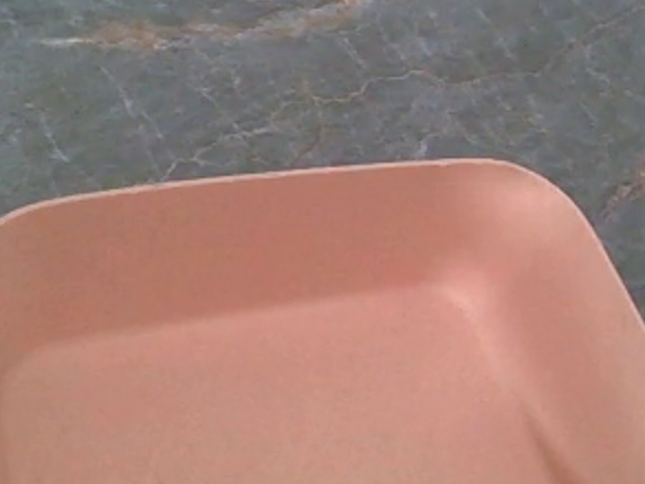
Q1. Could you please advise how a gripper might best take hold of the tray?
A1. Pinch its thin raised rim.

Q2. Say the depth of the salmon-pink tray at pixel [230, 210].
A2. It's roughly 17.4 centimeters from the lens.

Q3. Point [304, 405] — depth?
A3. Its depth is about 19.3 centimeters.

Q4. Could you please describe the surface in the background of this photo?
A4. It is a dark grey-green, stone-like surface with pale and rusty veins running across it.

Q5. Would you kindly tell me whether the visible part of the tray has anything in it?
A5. No, the part of the tray in view is empty.

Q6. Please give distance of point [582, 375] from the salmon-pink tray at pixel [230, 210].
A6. Close to 8.6 centimeters.

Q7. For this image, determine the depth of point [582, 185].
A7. That's 26.2 centimeters.

